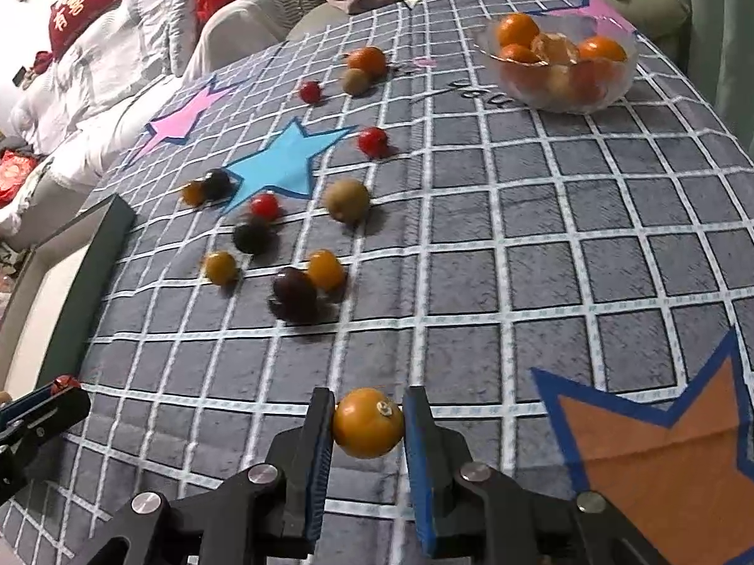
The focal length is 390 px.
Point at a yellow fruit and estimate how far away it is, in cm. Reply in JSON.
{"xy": [366, 419], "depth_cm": 10.3}
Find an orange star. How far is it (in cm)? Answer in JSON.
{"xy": [678, 471], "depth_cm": 10.2}
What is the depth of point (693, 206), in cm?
15.5
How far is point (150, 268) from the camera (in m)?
0.288
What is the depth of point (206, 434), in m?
0.184
